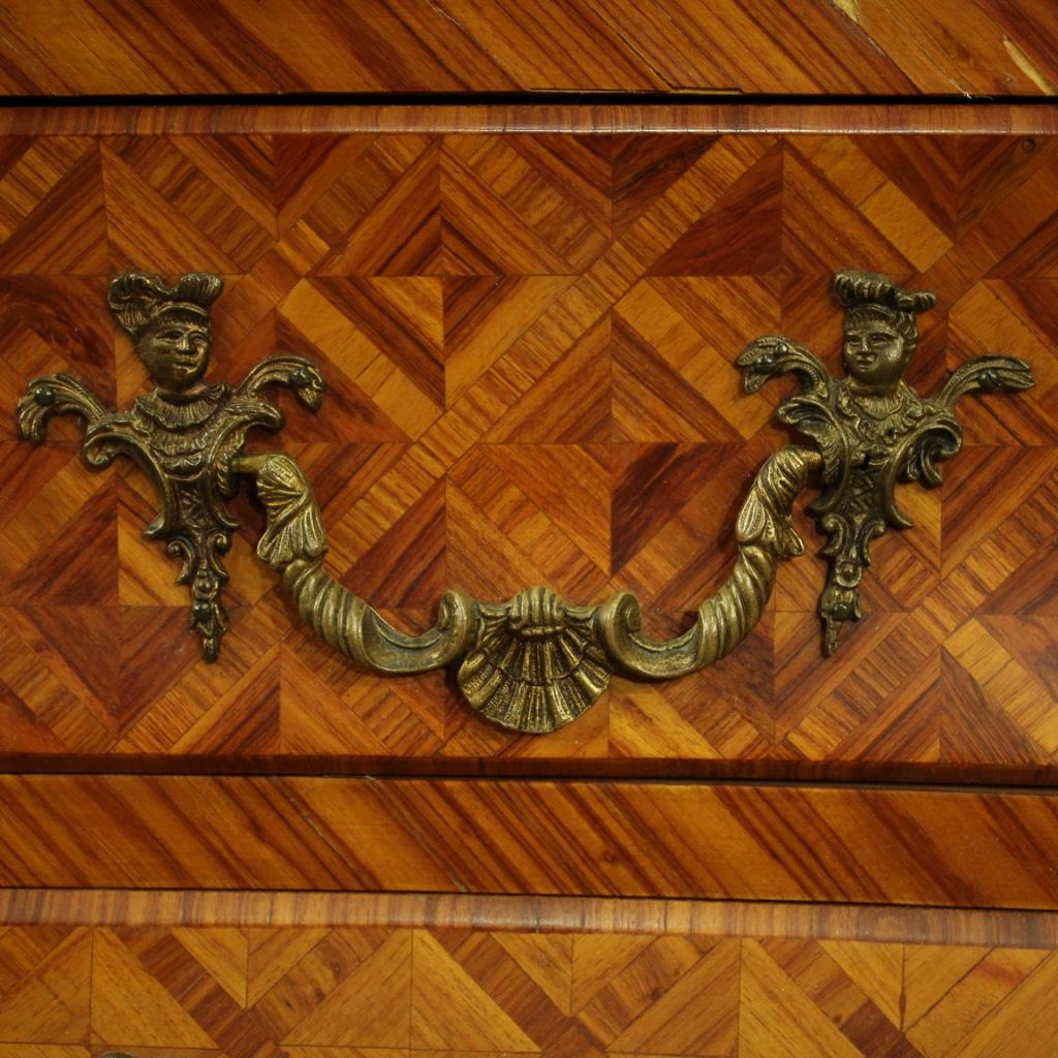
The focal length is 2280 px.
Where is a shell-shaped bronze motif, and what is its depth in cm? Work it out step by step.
Location: (534, 662)
Endpoints: (466, 696), (596, 633)
Span in the image = √((596 − 466)² + (696 − 633)²) = 144 px
Real span ≈ 2.5 cm
Depth = focal length × real span ÷ span in the image = 2280 × 2.5 ÷ 144 = 39.6 cm
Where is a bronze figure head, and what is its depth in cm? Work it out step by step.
Location: (167, 324)
Endpoints: (144, 272), (193, 392)
Span in the image = √((193 − 144)² + (392 − 272)²) = 130 px
Real span ≈ 2.2 cm
Depth = focal length × real span ÷ span in the image = 2280 × 2.2 ÷ 130 = 38.6 cm
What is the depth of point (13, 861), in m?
0.408
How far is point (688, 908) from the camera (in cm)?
40.0
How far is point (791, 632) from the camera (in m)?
0.394
